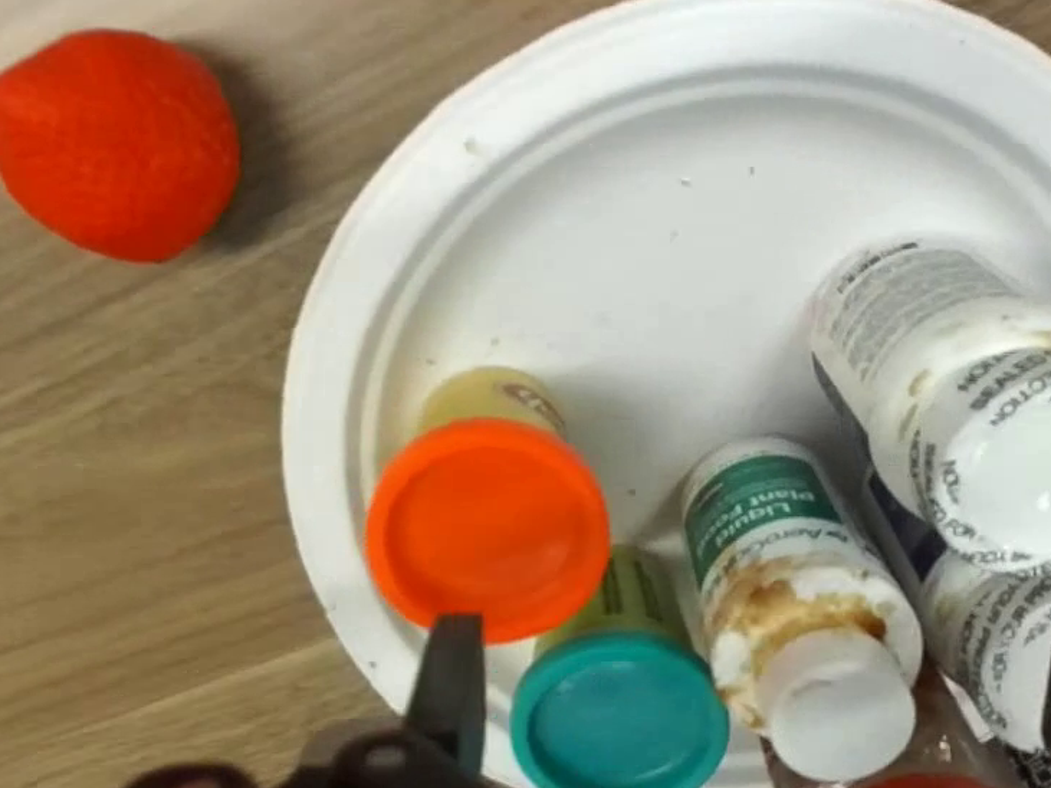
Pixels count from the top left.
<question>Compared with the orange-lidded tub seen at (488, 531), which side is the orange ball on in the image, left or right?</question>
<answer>left</answer>
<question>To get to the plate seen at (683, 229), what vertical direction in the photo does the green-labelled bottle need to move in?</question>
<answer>up</answer>
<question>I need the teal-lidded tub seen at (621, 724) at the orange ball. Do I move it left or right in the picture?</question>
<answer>left</answer>
